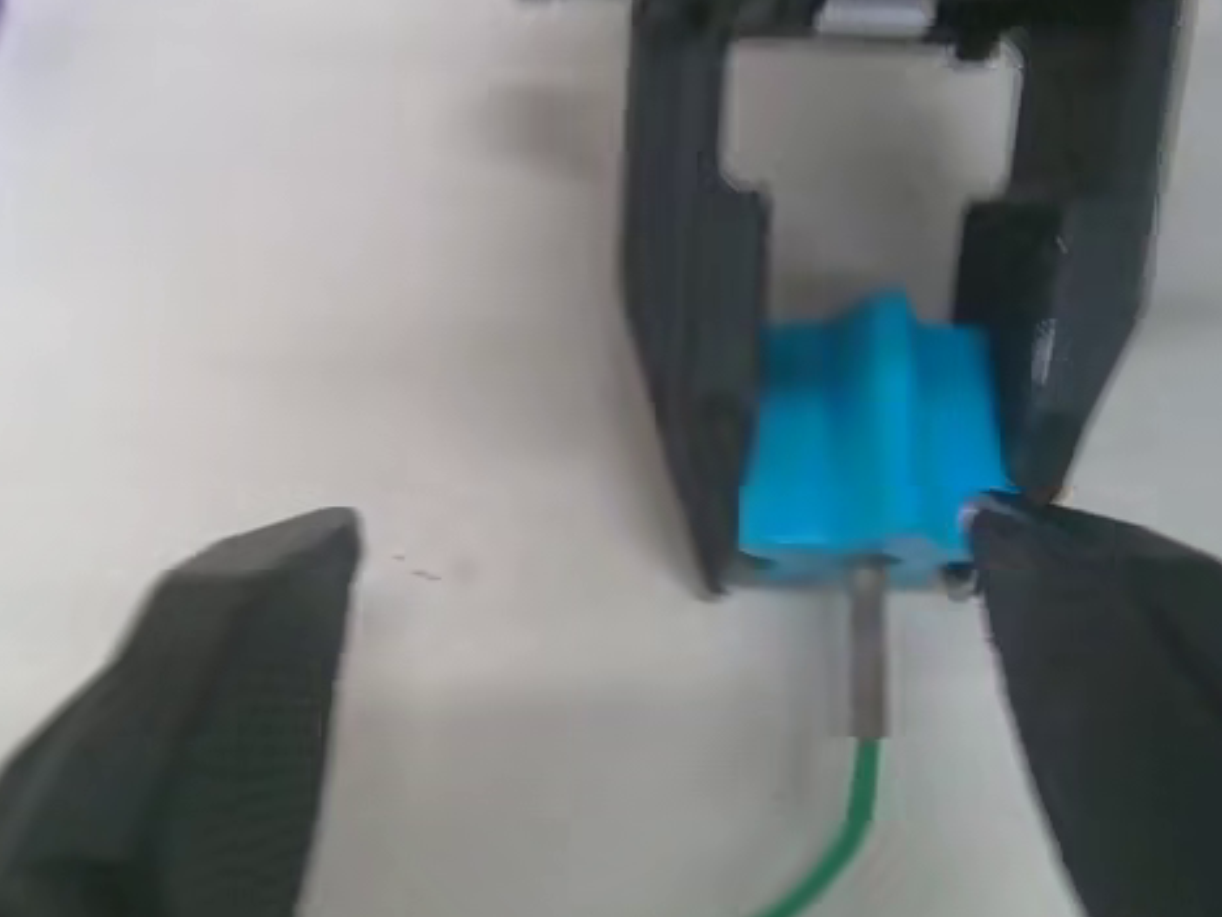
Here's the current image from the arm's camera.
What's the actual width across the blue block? 0.029 m
